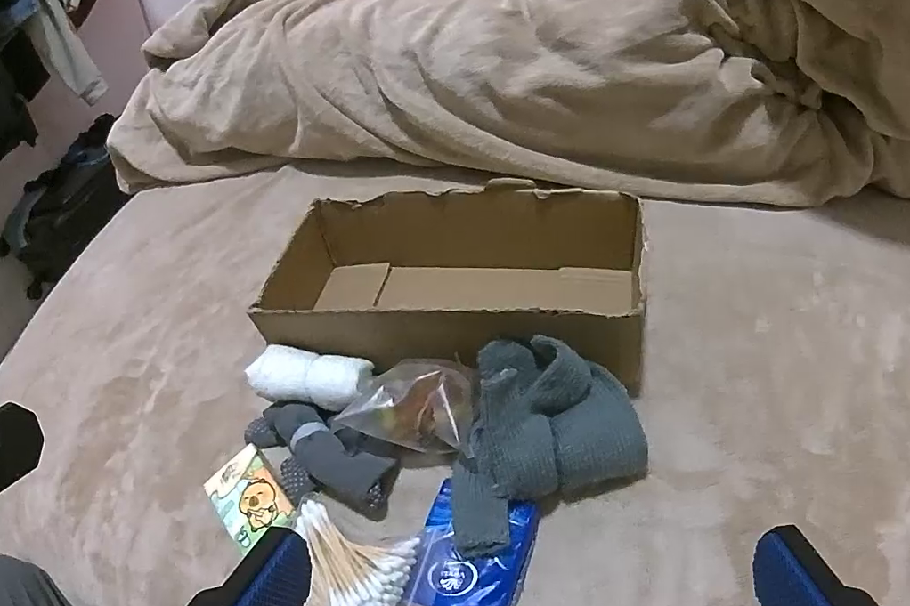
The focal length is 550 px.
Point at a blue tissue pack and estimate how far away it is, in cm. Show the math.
Position in the image: (473, 593)
Edge pixels: (420, 542), (525, 572)
Apparent span = sqrt((525 - 420)^2 + (572 - 542)^2) = 109 px
Real span ≈ 5.6 cm
Depth = focal length * real span / apparent span = 550 * 5.6 / 109 = 28.3 cm
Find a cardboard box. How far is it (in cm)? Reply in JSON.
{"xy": [388, 279], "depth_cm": 42.2}
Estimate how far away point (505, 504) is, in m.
0.27
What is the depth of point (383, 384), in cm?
29.8
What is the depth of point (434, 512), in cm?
28.9
